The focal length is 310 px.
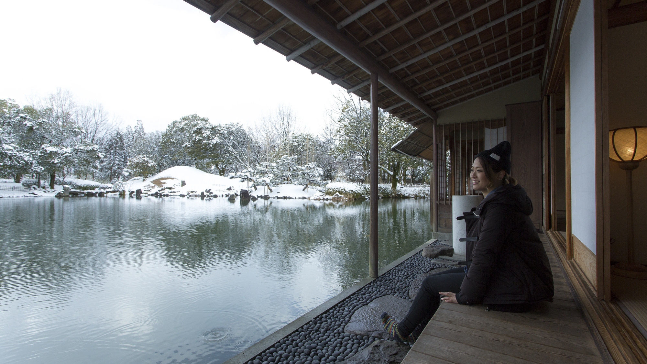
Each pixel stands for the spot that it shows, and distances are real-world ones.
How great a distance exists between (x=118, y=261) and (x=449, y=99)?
5575 millimetres

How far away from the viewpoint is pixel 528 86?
4828mm

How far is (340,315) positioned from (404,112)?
3.71 metres

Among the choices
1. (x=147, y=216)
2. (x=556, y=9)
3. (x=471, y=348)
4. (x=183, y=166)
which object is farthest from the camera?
(x=183, y=166)

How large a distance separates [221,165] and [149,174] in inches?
211

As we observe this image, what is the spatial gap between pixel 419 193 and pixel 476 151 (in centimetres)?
1052

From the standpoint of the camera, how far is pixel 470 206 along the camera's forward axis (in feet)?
12.7

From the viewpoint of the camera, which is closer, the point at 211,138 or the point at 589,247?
the point at 589,247

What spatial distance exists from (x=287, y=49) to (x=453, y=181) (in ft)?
14.8

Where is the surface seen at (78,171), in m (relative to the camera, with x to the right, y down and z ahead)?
(-17.15, -0.75, 21.41)

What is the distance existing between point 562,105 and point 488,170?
10.6 feet

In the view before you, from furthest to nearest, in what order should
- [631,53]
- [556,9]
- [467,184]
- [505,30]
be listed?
[467,184] → [505,30] → [556,9] → [631,53]

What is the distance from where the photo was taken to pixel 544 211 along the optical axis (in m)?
3.71

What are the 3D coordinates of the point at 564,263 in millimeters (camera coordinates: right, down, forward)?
(1645, 559, 2092)

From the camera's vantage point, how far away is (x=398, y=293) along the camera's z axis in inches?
109

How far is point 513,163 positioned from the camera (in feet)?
14.4

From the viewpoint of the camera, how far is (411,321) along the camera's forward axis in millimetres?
1483

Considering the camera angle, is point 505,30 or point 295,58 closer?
point 295,58

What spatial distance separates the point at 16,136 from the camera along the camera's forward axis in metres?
16.5

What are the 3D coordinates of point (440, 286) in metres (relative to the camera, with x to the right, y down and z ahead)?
(0.54, 0.49, 1.42)

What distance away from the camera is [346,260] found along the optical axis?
4.33 m

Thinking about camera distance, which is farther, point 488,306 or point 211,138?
point 211,138

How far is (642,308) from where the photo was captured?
45.3 inches
